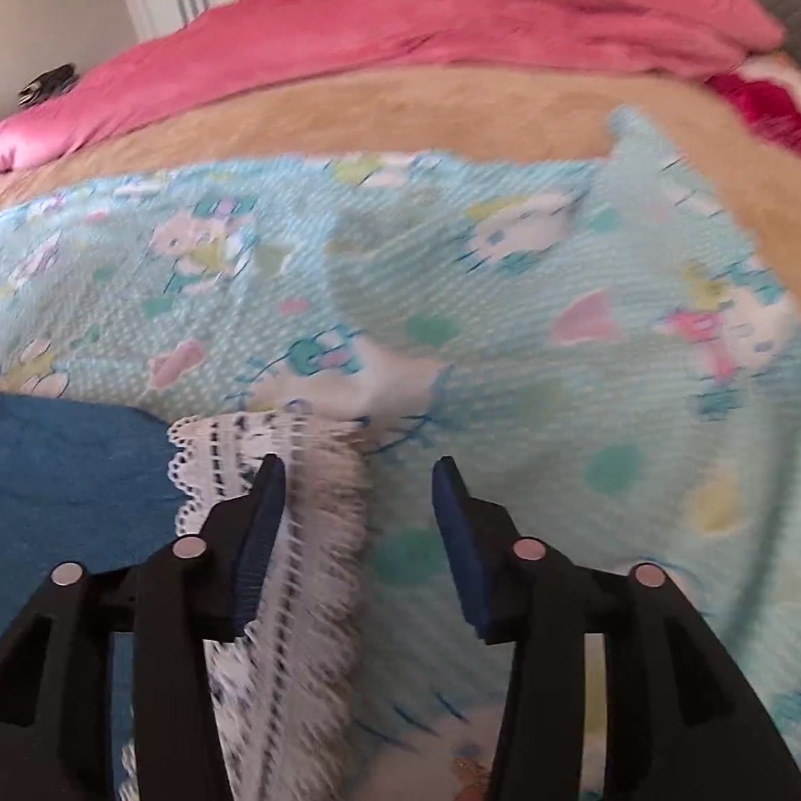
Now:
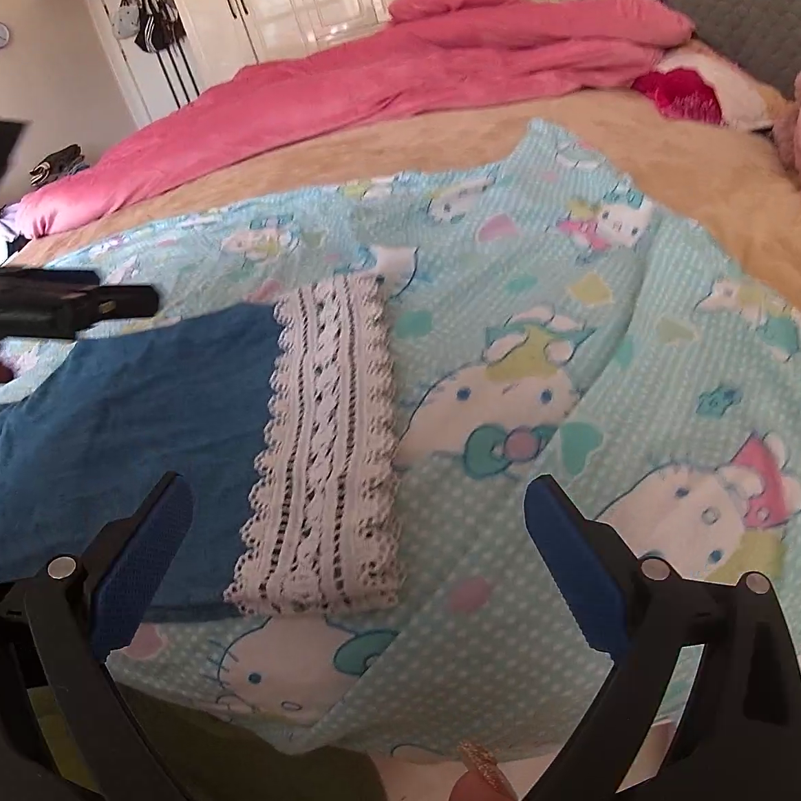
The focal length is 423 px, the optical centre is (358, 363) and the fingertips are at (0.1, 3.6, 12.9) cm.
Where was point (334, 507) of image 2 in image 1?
out of view
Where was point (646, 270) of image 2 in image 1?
[794, 474]
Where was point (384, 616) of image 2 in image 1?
out of view
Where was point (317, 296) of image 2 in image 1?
[245, 450]
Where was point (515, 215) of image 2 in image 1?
[615, 292]
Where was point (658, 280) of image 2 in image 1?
out of view
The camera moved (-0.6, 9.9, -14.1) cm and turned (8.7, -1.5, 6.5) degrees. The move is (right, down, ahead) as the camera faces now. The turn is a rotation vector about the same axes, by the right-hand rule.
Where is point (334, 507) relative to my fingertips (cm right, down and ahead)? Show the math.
Match in image 1: out of view, so can't triangulate
Depth by eye ≈ 16.9 cm
Right of the camera ≈ -1.0 cm
Down from the camera ≈ 6.0 cm
Offset = (right, down, depth) - fingertips = (-1.0, 6.0, 16.9) - (0.1, 3.6, 12.9) = (-1.1, 2.4, 4.0) cm
Is that point where the fingertips would close? no
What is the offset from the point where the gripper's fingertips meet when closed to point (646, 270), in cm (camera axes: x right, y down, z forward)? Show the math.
Match in image 1: (794, 474)
Lens distortion: too large to triangulate
Depth by eye ≈ 22.3 cm
Right of the camera ≈ 18.7 cm
Down from the camera ≈ -6.0 cm
Offset = (right, down, depth) - fingertips = (18.7, -6.0, 22.3) - (0.1, 3.6, 12.9) = (18.6, -9.6, 9.4) cm
Is that point where the fingertips would close? no
